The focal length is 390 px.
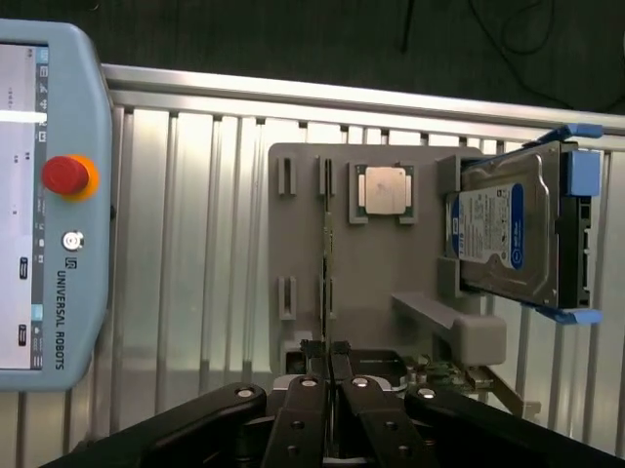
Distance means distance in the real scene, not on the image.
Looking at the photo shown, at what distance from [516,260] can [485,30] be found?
1.325 meters

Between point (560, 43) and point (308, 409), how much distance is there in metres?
1.664

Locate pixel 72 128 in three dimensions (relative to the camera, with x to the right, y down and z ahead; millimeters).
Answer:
(-190, -88, 303)

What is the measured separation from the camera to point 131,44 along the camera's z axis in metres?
1.153

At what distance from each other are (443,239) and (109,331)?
0.326 meters

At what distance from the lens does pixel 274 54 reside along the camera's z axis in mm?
1200

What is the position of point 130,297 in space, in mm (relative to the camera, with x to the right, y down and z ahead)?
(-166, 54, 349)

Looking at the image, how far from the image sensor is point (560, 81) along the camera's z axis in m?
1.319

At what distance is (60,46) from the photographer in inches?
11.86

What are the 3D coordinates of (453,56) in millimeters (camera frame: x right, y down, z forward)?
(473, -609, 1269)

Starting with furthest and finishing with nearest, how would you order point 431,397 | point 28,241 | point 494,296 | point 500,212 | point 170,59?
point 170,59 > point 494,296 > point 28,241 > point 500,212 > point 431,397

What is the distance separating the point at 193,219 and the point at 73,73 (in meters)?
0.149

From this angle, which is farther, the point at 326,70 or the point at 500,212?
the point at 326,70

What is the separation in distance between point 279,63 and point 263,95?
93.9 centimetres

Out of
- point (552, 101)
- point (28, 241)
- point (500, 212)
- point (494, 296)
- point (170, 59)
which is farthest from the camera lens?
point (552, 101)

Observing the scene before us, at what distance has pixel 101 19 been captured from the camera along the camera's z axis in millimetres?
1145

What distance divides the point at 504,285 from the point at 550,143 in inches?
4.03

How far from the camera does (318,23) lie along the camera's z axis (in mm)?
1214

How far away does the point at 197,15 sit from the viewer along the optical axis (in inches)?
46.21

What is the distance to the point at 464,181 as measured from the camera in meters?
0.333

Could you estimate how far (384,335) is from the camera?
371 millimetres

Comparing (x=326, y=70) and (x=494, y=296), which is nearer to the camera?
(x=494, y=296)

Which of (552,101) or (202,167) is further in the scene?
(552,101)
